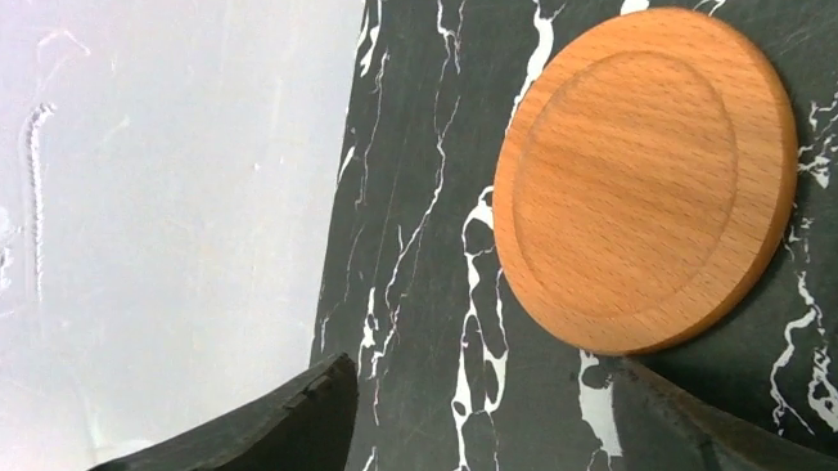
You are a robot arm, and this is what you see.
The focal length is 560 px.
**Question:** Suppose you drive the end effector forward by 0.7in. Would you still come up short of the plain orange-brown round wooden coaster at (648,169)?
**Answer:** Yes.

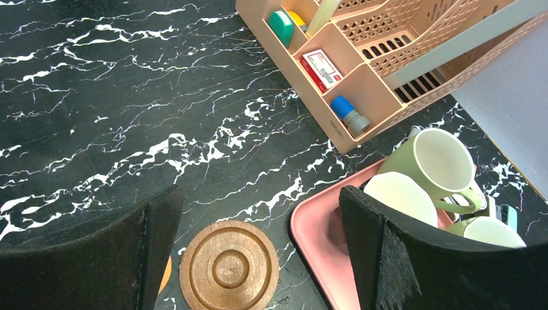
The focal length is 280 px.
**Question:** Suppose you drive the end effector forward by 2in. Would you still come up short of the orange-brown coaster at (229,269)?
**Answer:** No.

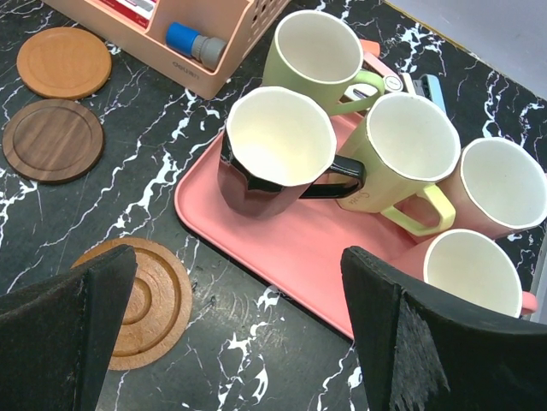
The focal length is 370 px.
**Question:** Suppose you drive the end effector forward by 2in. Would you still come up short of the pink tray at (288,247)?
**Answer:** Yes.

